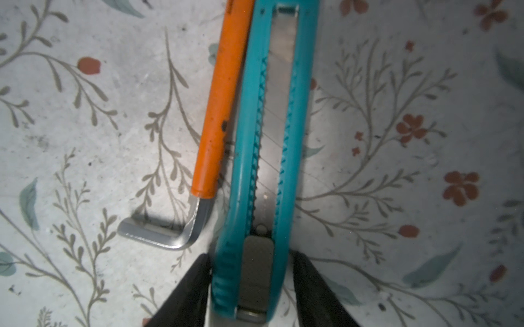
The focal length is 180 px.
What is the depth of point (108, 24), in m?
0.08
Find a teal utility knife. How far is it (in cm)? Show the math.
Location: (252, 253)
Edge pixels: (234, 153), (300, 163)
Apparent size = sqrt((300 - 234)^2 + (163 - 153)^2) = 67 px
Physical size ≈ 2.9 cm
Depth = focal length * physical size / apparent size = 180 * 2.9 / 67 = 7.8 cm
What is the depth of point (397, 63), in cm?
7.8
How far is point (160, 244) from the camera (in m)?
0.09
